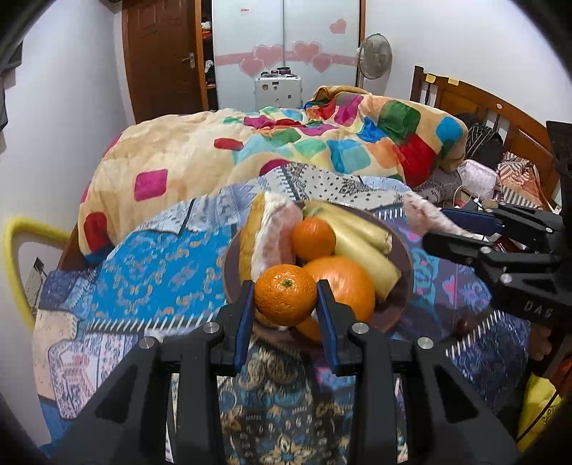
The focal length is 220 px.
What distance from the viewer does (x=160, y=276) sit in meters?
0.223

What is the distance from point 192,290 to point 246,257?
95mm

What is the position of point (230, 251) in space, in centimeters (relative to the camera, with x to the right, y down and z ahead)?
(-6.1, 2.3, 23.0)

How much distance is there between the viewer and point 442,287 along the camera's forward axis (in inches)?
7.94

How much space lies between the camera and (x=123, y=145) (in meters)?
0.495

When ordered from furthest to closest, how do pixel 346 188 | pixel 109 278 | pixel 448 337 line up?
pixel 346 188, pixel 109 278, pixel 448 337

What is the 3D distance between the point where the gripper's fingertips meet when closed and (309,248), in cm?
5.0

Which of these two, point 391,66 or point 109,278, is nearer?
point 109,278

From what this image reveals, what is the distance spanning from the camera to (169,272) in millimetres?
229

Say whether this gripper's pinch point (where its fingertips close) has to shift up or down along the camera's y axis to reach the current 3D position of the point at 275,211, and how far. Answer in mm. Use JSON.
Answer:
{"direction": "up", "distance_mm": 51}

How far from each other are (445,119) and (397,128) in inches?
6.87

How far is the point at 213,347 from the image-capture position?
6.9 centimetres

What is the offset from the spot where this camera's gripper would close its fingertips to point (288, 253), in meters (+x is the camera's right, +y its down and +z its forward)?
(0.002, -0.016, 0.052)

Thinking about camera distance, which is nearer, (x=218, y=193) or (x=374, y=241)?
(x=374, y=241)

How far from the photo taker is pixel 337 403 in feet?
0.422

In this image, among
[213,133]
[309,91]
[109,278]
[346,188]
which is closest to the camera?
[109,278]

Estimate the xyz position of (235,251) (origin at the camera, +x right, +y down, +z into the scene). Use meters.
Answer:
(-0.056, 0.022, 0.232)

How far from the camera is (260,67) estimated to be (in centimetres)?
153.6

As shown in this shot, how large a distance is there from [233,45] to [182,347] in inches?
82.99

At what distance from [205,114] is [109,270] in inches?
31.16

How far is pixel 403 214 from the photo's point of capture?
0.294 m

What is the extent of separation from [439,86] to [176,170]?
64.33 inches

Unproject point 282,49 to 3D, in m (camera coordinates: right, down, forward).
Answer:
(-0.043, -1.606, 1.454)

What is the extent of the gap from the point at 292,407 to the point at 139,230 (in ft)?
1.233

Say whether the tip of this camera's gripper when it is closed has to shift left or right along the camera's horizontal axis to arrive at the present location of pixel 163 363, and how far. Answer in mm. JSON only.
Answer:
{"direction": "left", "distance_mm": 43}

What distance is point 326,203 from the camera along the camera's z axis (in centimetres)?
25.7

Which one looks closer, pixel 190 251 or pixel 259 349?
pixel 259 349
